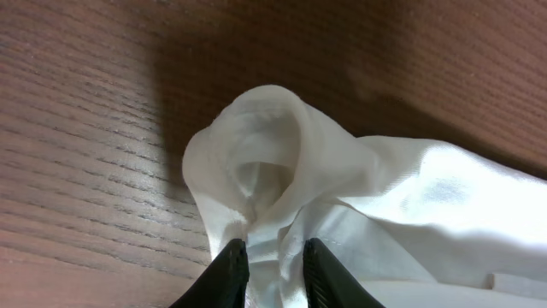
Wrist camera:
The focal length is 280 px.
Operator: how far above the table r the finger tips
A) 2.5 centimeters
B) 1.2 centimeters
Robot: A)
